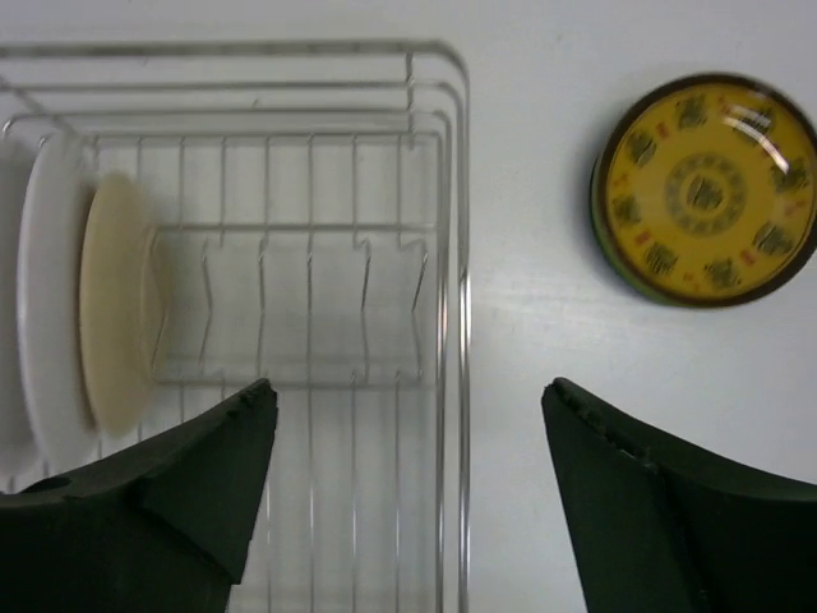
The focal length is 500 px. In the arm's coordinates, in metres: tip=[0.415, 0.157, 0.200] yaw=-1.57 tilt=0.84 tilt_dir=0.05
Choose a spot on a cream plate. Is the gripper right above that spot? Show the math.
Cream plate: pixel (118, 300)
Where the gripper would land: (425, 343)
Offset right in the picture: about -0.155 m
Offset up in the picture: about 0.029 m
Picture right, in the arm's axes = (cos(yaw), sin(yaw)) = (cos(-1.57), sin(-1.57)) = (0.001, -1.000)
Picture up, in the arm's axes = (-sin(yaw), cos(yaw)) = (1.000, 0.001)
Move = offset right * picture right + offset up * picture up = -0.155 * (0.001, -1.000) + 0.029 * (1.000, 0.001) = (0.029, 0.155) m
New position = tip + move = (0.415, 0.157) + (0.029, 0.155) = (0.444, 0.312) m
Distance to move = sqrt(0.029^2 + 0.155^2) = 0.158 m
Lined up (within 0.02 m)? 0.158 >= 0.02, so no
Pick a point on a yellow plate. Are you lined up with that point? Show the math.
Yellow plate: pixel (705, 189)
Where the gripper would land: (425, 343)
Offset right in the picture: about 0.186 m
Offset up in the picture: about 0.101 m
Picture right, in the arm's axes = (cos(yaw), sin(yaw)) = (cos(-1.57), sin(-1.57)) = (0.001, -1.000)
Picture up, in the arm's axes = (-sin(yaw), cos(yaw)) = (1.000, 0.001)
Move = offset right * picture right + offset up * picture up = 0.186 * (0.001, -1.000) + 0.101 * (1.000, 0.001) = (0.101, -0.186) m
New position = tip + move = (0.415, 0.157) + (0.101, -0.186) = (0.516, -0.029) m
Distance to move = sqrt(0.101^2 + (-0.186)^2) = 0.212 m
Lined up (within 0.02 m)? 0.212 >= 0.02, so no
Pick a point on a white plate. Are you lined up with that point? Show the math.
White plate: pixel (51, 294)
Where the gripper would land: (425, 343)
Offset right in the picture: about -0.160 m
Offset up in the picture: about 0.031 m
Picture right, in the arm's axes = (cos(yaw), sin(yaw)) = (cos(-1.57), sin(-1.57)) = (0.001, -1.000)
Picture up, in the arm's axes = (-sin(yaw), cos(yaw)) = (1.000, 0.001)
Move = offset right * picture right + offset up * picture up = -0.160 * (0.001, -1.000) + 0.031 * (1.000, 0.001) = (0.031, 0.160) m
New position = tip + move = (0.415, 0.157) + (0.031, 0.160) = (0.446, 0.317) m
Distance to move = sqrt(0.031^2 + 0.160^2) = 0.163 m
Lined up (within 0.02 m)? 0.163 >= 0.02, so no
